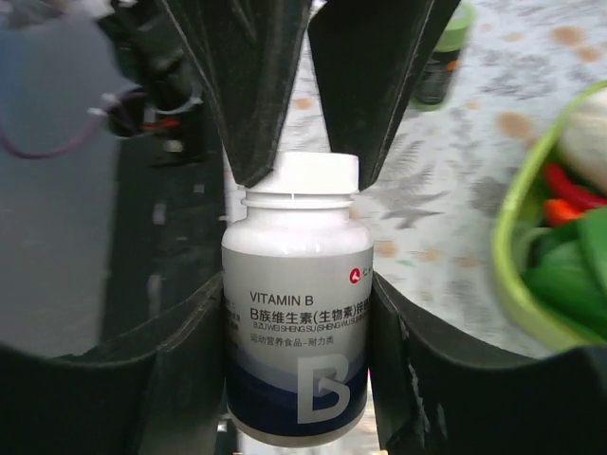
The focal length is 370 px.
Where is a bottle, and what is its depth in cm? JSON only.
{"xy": [298, 260], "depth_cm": 10.3}
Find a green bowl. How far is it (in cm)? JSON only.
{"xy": [519, 218], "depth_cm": 30.9}
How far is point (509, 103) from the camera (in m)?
0.440
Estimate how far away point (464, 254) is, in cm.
35.9
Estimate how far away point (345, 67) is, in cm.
13.4
